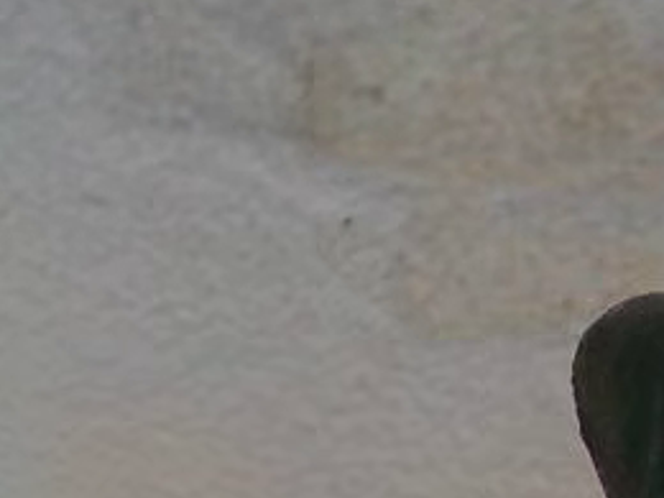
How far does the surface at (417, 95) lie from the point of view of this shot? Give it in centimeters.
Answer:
12.6
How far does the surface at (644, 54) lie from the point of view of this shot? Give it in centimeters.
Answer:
12.2
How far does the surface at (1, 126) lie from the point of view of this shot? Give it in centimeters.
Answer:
13.1
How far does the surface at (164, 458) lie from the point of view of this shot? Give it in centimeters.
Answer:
16.4
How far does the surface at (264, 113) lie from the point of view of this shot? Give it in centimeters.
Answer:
12.8
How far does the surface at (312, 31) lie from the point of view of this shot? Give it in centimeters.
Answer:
12.2
